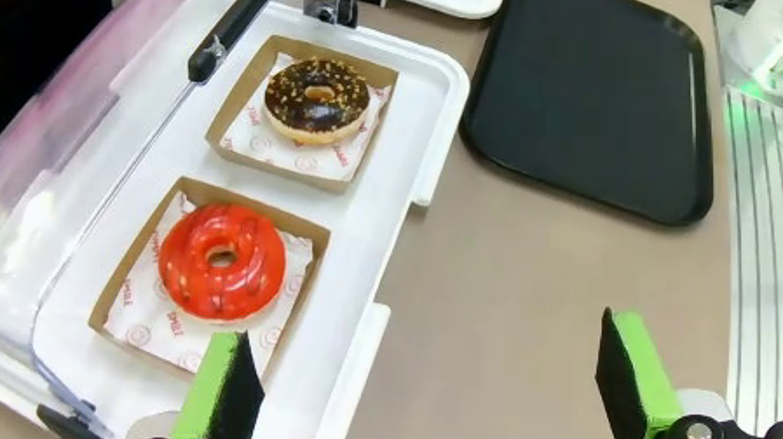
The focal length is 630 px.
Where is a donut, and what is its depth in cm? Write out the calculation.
Position in the image: (222, 260)
Opposite edges: (159, 263), (285, 263)
Size in pixels = 285 - 159 = 126 px
Physical size ≈ 9.1 cm
Distance = focal length · physical size / size in pixels = 630 · 9.1 / 126 = 45.5 cm
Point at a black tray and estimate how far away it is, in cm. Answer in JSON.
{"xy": [590, 93], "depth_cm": 65.3}
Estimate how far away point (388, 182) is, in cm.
53.9
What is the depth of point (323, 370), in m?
0.427
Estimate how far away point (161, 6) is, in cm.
39.7
